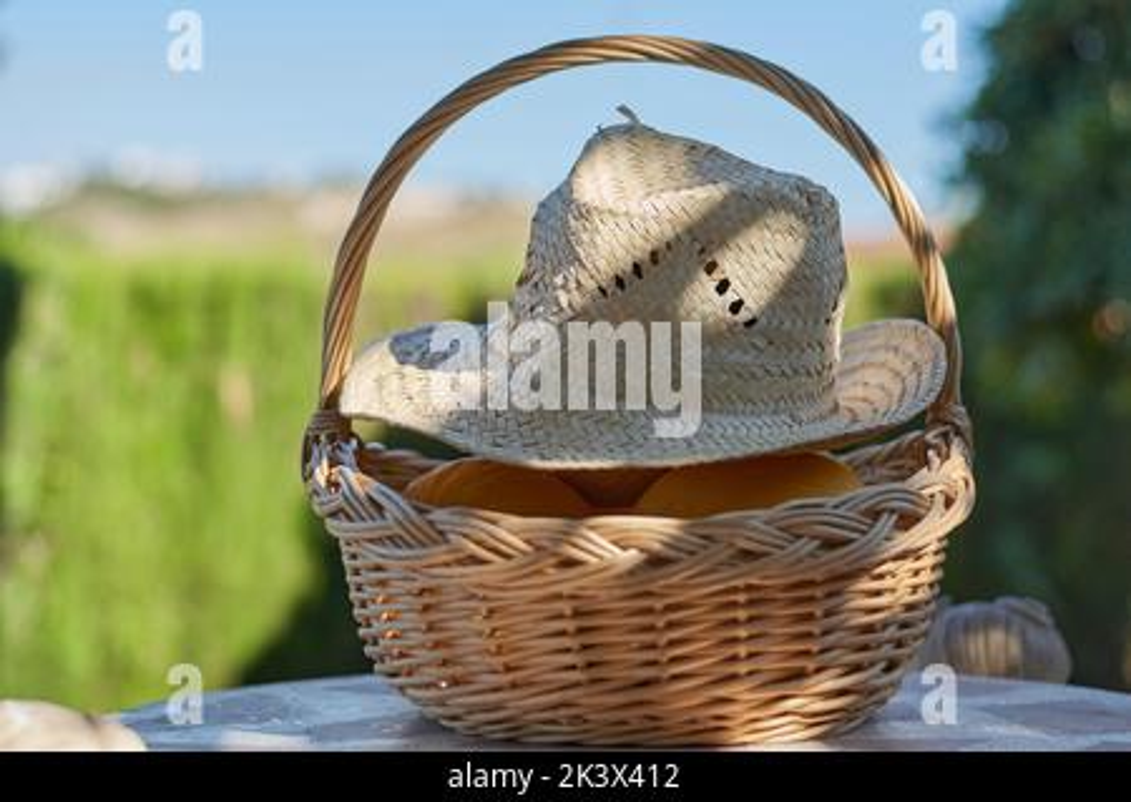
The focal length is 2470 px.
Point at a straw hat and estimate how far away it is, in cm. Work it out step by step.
Location: (677, 280)
Edges: (350, 370), (923, 325)
Span in pixels = √((923 - 350)² + (370 - 325)²) = 575 px
Real span ≈ 32.1 cm
Depth = focal length × real span / span in pixels = 2470 × 32.1 / 575 = 137.9 cm
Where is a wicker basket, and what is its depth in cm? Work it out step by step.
Location: (642, 579)
Edges: (310, 488), (938, 574)
Span in pixels = √((938 - 310)² + (574 - 488)²) = 634 px
Real span ≈ 33.3 cm
Depth = focal length × real span / span in pixels = 2470 × 33.3 / 634 = 129.7 cm
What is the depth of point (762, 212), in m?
1.388
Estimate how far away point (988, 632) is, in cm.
162.8
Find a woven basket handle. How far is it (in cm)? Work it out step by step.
Location: (594, 56)
Edges: (358, 207), (896, 177)
Span in pixels = √((896 - 358)² + (207 - 177)²) = 539 px
Real span ≈ 31.3 cm
Depth = focal length × real span / span in pixels = 2470 × 31.3 / 539 = 143.4 cm
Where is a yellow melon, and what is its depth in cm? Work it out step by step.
Location: (745, 486)
Edges: (637, 504), (850, 471)
Span in pixels = √((850 - 637)² + (504 - 471)²) = 216 px
Real span ≈ 11.8 cm
Depth = focal length × real span / span in pixels = 2470 × 11.8 / 216 = 134.9 cm
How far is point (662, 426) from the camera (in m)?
1.340
